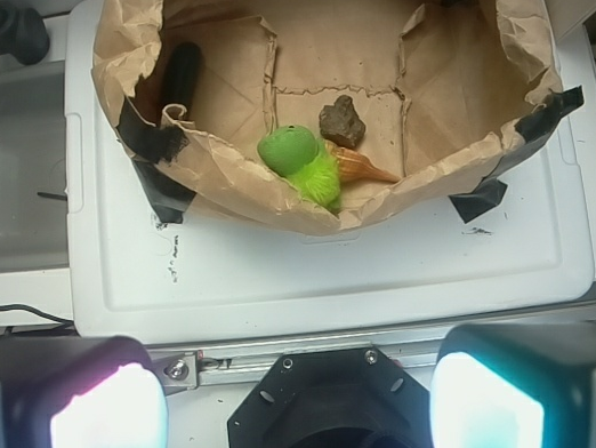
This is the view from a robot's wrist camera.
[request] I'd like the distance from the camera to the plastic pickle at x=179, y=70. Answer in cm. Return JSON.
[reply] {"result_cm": 29.2}
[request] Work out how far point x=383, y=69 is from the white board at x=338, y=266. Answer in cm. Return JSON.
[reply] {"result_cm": 16.7}
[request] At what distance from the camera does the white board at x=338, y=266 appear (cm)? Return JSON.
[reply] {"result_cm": 30.0}
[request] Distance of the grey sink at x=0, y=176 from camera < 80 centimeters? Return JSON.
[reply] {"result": true}
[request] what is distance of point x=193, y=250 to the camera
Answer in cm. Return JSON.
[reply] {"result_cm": 30.1}
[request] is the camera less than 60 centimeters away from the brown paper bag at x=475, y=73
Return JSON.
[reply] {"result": true}
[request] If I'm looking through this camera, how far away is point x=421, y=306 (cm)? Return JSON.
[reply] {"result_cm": 29.7}
